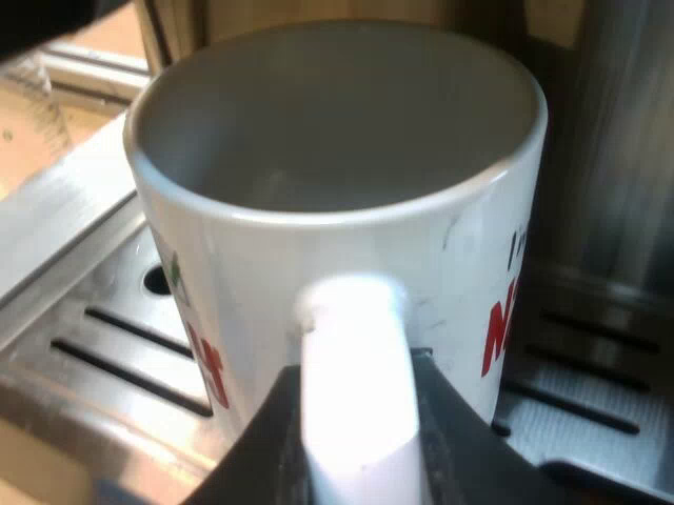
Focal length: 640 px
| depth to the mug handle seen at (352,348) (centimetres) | 10 |
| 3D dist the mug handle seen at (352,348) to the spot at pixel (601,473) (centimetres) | 10 |
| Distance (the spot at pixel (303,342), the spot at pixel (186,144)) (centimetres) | 7 |
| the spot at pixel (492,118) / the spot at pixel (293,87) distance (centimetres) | 5 |
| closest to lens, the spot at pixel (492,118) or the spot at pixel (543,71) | spot at pixel (492,118) |
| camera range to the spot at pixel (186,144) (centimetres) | 15 |
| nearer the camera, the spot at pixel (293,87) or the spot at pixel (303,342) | spot at pixel (303,342) |
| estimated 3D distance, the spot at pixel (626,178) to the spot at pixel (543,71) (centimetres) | 4 |
